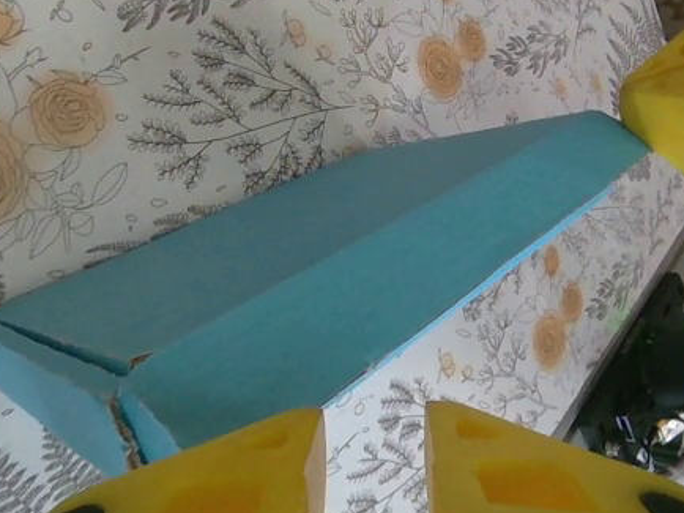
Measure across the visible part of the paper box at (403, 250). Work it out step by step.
True size: about 21.9 cm
Edges: (28, 411), (645, 147)
Size in the image = sqrt((645 - 28)^2 + (411 - 147)^2) = 671 px
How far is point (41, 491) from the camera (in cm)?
21.4
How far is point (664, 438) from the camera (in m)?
0.50
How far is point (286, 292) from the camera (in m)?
0.14
